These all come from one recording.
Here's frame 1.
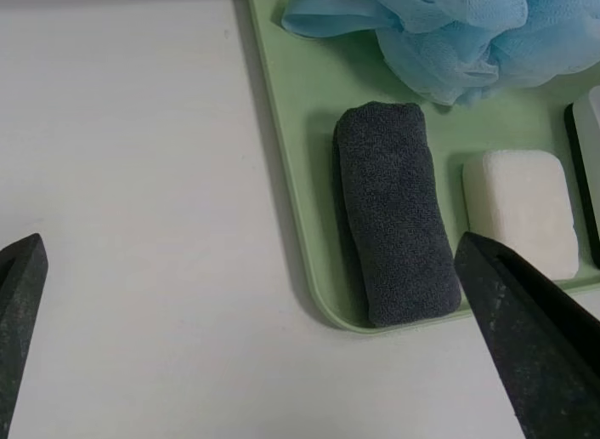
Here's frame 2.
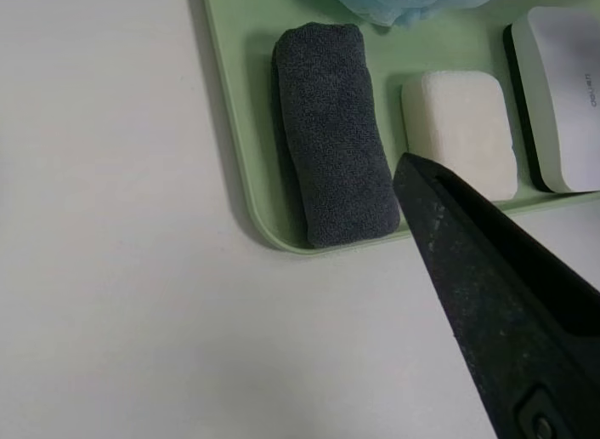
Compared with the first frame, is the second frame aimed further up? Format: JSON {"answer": "no"}
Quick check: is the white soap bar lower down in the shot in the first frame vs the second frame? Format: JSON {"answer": "yes"}
